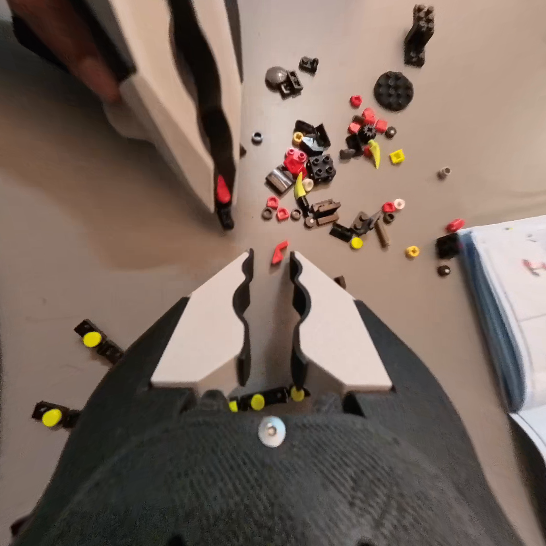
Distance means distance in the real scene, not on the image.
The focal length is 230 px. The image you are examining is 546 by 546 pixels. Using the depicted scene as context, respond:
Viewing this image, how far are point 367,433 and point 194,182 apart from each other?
0.408 feet

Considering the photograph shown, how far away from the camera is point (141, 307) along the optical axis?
0.475 feet

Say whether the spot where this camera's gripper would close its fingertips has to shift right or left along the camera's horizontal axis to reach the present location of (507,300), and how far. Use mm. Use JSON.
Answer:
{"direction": "right", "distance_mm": 159}

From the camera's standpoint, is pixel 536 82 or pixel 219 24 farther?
pixel 536 82

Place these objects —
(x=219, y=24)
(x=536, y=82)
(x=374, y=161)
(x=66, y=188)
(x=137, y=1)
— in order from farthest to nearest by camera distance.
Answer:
(x=536, y=82) > (x=374, y=161) > (x=66, y=188) > (x=219, y=24) > (x=137, y=1)

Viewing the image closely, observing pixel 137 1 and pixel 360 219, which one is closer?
pixel 137 1

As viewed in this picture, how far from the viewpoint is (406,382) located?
0.209 feet

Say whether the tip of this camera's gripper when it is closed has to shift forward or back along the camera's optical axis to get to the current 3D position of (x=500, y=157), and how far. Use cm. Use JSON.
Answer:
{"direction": "forward", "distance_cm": 3.8}

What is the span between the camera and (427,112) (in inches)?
7.42

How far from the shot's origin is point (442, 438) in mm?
52

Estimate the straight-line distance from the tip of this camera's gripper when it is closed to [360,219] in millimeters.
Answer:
70

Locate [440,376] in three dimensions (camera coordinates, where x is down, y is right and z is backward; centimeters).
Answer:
(7.3, 11.7, -16.1)

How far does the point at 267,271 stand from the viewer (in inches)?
6.19

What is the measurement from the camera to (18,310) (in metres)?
0.136

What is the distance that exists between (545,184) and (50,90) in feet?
1.258

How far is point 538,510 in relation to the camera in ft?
0.509

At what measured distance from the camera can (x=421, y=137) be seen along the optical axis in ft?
0.607

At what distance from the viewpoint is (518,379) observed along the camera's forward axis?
0.502 ft

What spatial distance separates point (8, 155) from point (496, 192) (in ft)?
1.156

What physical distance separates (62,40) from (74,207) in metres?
0.086

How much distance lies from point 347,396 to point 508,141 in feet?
0.869

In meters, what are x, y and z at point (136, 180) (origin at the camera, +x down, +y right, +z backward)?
(-0.062, -0.092, -0.154)

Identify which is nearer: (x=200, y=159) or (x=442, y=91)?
(x=200, y=159)

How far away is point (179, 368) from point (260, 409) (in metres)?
0.098

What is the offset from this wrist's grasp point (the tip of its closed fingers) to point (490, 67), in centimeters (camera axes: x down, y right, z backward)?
(-16.7, 19.1, -4.9)

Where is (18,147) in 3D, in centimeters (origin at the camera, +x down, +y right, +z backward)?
(-8.1, -16.4, -14.7)

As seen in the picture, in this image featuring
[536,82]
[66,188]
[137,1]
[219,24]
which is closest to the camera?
[137,1]
